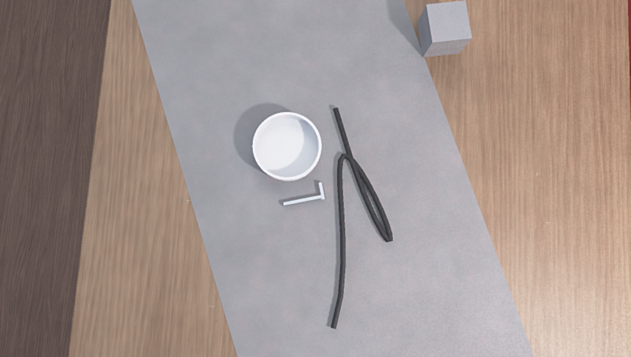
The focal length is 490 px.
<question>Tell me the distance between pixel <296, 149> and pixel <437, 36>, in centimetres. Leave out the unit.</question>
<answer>18.7</answer>
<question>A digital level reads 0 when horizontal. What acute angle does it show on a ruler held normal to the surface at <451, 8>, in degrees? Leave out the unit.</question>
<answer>90</answer>
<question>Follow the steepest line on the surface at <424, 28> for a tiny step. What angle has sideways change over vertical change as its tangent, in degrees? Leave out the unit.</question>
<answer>0</answer>
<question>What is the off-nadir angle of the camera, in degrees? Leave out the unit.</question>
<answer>8</answer>
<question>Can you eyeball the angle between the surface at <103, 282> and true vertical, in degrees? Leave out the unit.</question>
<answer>90</answer>
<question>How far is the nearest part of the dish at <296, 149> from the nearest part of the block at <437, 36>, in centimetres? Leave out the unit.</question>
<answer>14.7</answer>
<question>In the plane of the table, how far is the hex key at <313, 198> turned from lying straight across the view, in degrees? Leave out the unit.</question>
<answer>11</answer>
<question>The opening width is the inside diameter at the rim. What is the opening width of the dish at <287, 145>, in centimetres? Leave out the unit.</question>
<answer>6.7</answer>
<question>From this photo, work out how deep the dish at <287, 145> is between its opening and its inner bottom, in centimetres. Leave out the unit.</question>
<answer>1.5</answer>
